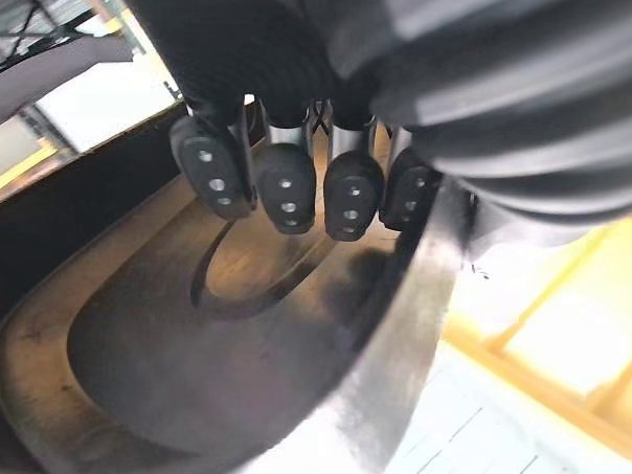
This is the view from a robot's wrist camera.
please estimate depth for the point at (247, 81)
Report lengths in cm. 7.6 cm
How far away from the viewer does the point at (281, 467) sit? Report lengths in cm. 5.8 cm
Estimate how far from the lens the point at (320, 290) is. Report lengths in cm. 10.4 cm
